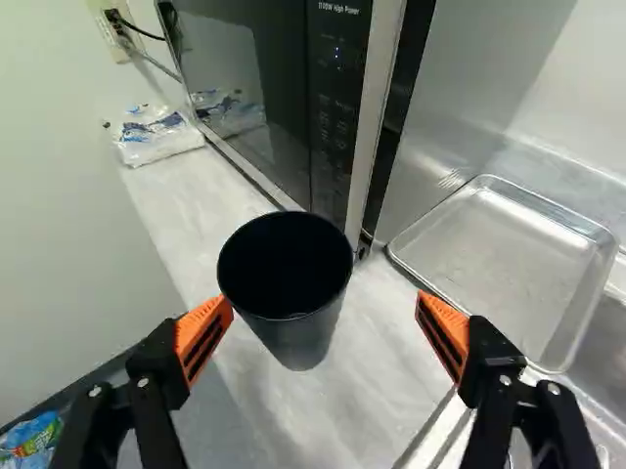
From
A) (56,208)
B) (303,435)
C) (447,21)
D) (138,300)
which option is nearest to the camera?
(447,21)

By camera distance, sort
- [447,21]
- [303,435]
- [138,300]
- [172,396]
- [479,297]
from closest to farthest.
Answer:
[172,396] < [447,21] < [303,435] < [479,297] < [138,300]

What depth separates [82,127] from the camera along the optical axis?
52.5 cm

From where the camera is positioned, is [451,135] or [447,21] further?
[451,135]

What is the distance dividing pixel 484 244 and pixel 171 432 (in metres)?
0.446

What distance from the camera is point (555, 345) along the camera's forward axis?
0.860ft

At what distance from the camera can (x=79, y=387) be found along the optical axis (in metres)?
0.958

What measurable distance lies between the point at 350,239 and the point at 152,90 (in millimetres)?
669

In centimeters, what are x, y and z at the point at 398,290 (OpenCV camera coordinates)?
(10.8, 6.6, 32.8)

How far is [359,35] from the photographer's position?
146 millimetres

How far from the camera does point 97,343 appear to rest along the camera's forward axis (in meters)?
0.900

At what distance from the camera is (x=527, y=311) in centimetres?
30.4

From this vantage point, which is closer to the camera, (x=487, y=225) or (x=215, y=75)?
(x=215, y=75)

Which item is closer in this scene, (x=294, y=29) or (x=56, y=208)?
(x=294, y=29)

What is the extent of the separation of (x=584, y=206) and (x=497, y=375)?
500 millimetres

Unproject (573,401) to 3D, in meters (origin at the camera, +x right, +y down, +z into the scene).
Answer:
(0.105, 0.066, 0.092)

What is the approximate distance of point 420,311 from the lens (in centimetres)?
17.5

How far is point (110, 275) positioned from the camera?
30.57 inches

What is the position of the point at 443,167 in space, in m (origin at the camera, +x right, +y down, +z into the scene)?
(0.161, -0.101, 0.306)

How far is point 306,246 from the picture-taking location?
0.634 feet

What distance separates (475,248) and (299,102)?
1.126 ft

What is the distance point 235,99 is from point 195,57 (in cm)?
12.2

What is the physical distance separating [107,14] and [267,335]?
727mm
